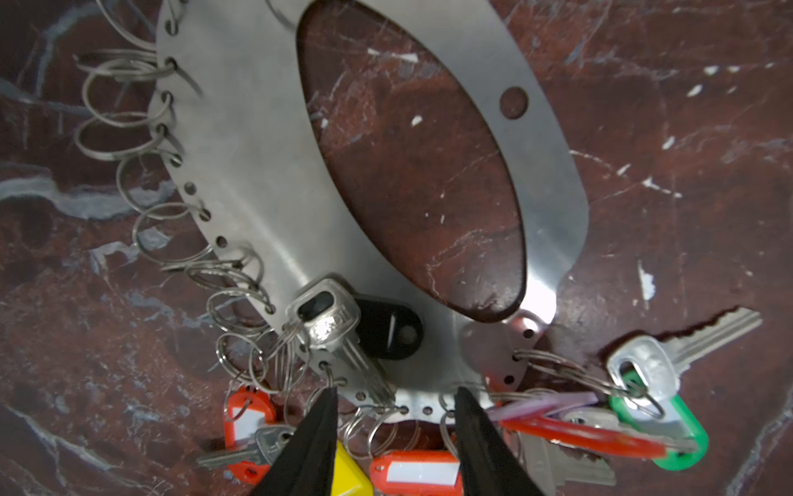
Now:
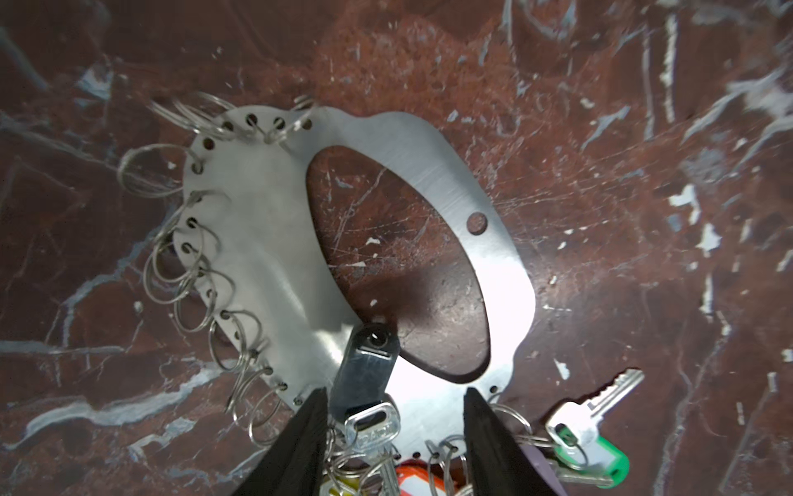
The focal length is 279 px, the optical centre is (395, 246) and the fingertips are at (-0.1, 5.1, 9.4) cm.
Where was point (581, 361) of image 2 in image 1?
[675, 278]
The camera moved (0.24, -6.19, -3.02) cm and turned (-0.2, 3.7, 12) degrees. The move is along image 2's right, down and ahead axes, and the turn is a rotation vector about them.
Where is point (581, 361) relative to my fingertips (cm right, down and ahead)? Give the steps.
In image 1: (675, 278)
Lens distortion: small
Without the rotation = (675, 278) rotated by (0.2, -3.7, -12) degrees = (641, 222)
Parallax in y = 222 - 361 = -139 px
Pixels from centre = 222 - 246 = -24 px
Depth = (focal length * move down - pixels from centre * move ahead) / parallax = (279 * (-6.19) - (-24) * (-3.02)) / (-139) = (-1727.01 - 72.48) / (-139) = -1799.49 / (-139) = 12.9 cm
Right of the camera ≈ 8.6 cm
Down from the camera ≈ 5.0 cm
From the fingertips = (right, down, depth) - fingertips = (8.6, 5.0, 12.9) - (-0.1, 5.1, 9.4) = (8.7, -0.1, 3.5) cm
Between the fingers? no
